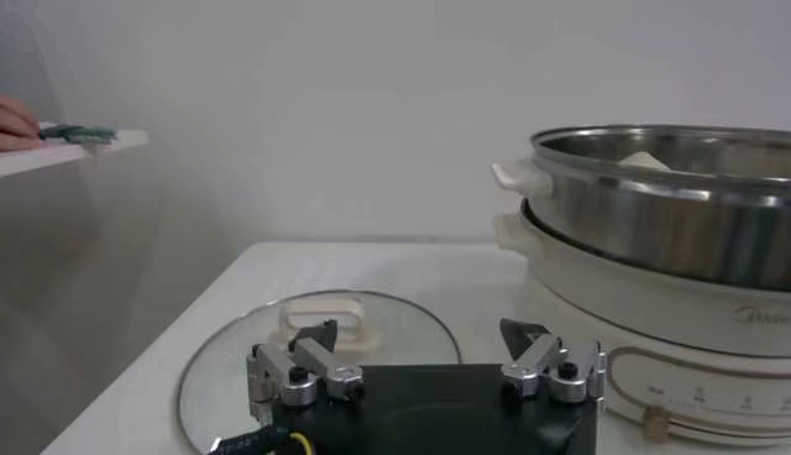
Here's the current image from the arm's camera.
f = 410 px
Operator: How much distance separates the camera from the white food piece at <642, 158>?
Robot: Roughly 43.2cm.
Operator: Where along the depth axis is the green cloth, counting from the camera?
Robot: I'd say 52.2cm.
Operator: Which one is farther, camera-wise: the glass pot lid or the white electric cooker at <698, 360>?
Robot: The glass pot lid is the more distant one.
